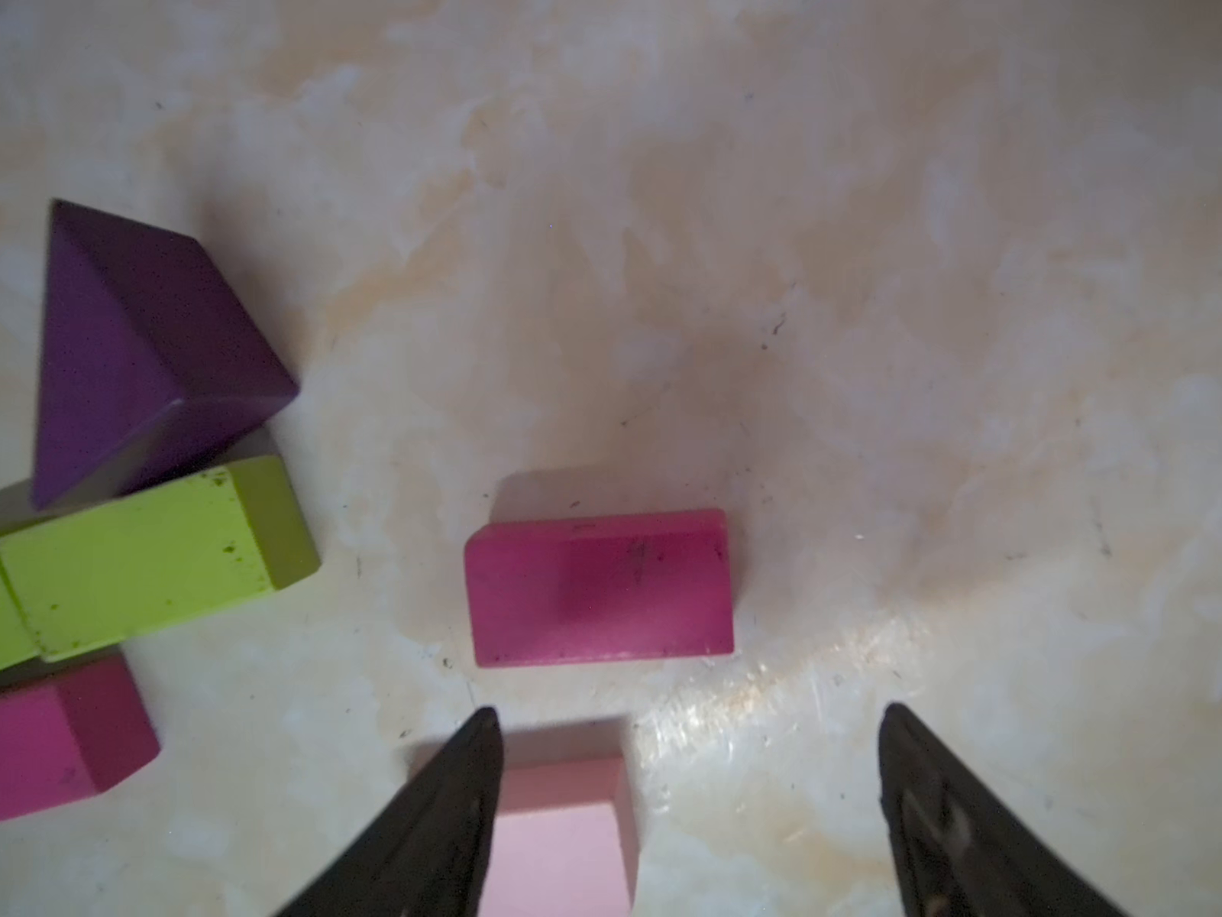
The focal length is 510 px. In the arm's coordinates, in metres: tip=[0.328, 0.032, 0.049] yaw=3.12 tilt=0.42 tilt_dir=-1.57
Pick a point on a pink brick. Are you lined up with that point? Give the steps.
Pink brick: pixel (566, 842)
Going straight down, the gripper lands at: (689, 651)
Offset right in the image: about -0.029 m
Offset up in the image: about -0.040 m
Image right, in the arm's axes = (cos(yaw), sin(yaw)) = (cos(3.12), sin(3.12)) = (-1.000, 0.022)
Image up, in the arm's axes = (-sin(yaw), cos(yaw)) = (-0.022, -1.000)
Move = offset right * image right + offset up * image up = -0.029 * (-1.000, 0.022) + (-0.040) * (-0.022, -1.000) = (0.030, 0.039) m
Goal = tip + move = (0.328, 0.032) + (0.030, 0.039) = (0.358, 0.071) m
Length of the move = sqrt(0.030^2 + 0.039^2) = 0.049 m
Lined up (within 0.02 m)? 0.049 >= 0.02, so no
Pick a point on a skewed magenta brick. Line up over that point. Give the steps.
Skewed magenta brick: pixel (612, 587)
Going straight down, the gripper lands at: (689, 651)
Offset right in the image: about -0.017 m
Offset up in the image: about 0.021 m
Image right, in the arm's axes = (cos(yaw), sin(yaw)) = (cos(3.12), sin(3.12)) = (-1.000, 0.022)
Image up, in the arm's axes = (-sin(yaw), cos(yaw)) = (-0.022, -1.000)
Move = offset right * image right + offset up * image up = -0.017 * (-1.000, 0.022) + 0.021 * (-0.022, -1.000) = (0.017, -0.021) m
Goal = tip + move = (0.328, 0.032) + (0.017, -0.021) = (0.345, 0.011) m
Length of the move = sqrt(0.017^2 + (-0.021)^2) = 0.027 m
Already lined up (within 0.02 m)? 0.027 >= 0.02, so no
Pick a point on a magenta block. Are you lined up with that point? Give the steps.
Magenta block: pixel (92, 743)
Going straight down, the gripper lands at: (689, 651)
Offset right in the image: about -0.146 m
Offset up in the image: about -0.018 m
Image right, in the arm's axes = (cos(yaw), sin(yaw)) = (cos(3.12), sin(3.12)) = (-1.000, 0.022)
Image up, in the arm's axes = (-sin(yaw), cos(yaw)) = (-0.022, -1.000)
Move = offset right * image right + offset up * image up = -0.146 * (-1.000, 0.022) + (-0.018) * (-0.022, -1.000) = (0.146, 0.015) m
Goal = tip + move = (0.328, 0.032) + (0.146, 0.015) = (0.474, 0.047) m
Length of the move = sqrt(0.146^2 + 0.015^2) = 0.147 m
Lined up (within 0.02 m)? 0.147 >= 0.02, so no
